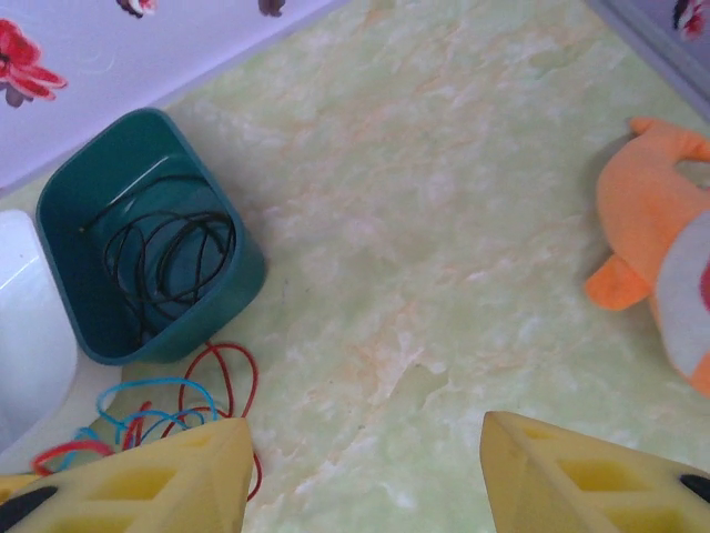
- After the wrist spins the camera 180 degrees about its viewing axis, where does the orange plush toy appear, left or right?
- Left.
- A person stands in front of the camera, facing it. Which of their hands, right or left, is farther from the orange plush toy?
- Right.
